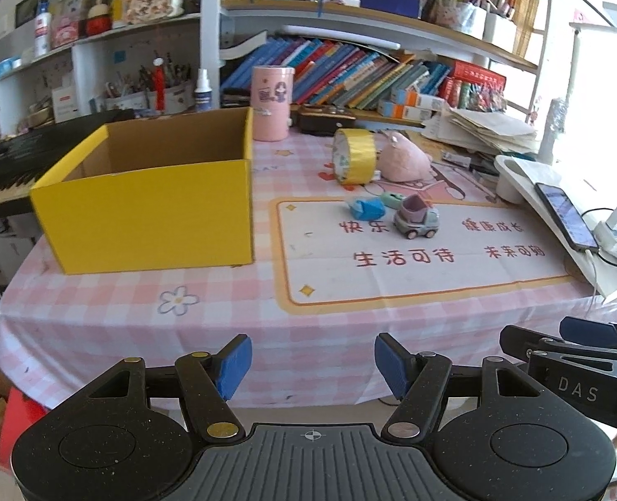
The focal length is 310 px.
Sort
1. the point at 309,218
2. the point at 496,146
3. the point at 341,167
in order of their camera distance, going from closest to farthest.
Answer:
the point at 309,218 → the point at 341,167 → the point at 496,146

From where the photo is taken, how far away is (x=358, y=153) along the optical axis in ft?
1.384

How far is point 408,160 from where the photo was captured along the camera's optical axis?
0.460m

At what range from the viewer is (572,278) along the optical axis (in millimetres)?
341

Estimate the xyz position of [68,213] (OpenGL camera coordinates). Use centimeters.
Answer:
(-23.4, 4.0, -23.3)

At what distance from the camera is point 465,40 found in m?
0.588

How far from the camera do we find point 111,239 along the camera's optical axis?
26.3 centimetres

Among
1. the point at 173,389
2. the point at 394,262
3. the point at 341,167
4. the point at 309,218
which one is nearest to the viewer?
the point at 173,389

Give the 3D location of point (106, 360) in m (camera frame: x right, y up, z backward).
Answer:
(-0.224, -0.118, -0.271)

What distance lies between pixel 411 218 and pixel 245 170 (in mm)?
214

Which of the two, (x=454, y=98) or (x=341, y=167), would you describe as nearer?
(x=341, y=167)

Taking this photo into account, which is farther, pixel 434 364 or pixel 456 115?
pixel 456 115

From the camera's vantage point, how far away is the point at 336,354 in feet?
0.939

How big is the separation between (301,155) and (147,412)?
545mm

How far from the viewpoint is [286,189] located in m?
0.450

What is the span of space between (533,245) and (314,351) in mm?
385

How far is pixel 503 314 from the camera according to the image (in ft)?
0.958

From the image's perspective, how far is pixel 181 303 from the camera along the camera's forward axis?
26.9 centimetres

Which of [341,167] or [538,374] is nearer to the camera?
[538,374]

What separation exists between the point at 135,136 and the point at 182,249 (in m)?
0.237

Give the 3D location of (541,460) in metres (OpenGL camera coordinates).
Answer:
(0.047, -0.042, -0.038)

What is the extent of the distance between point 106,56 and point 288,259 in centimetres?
95.5

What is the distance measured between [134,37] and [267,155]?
2.377ft
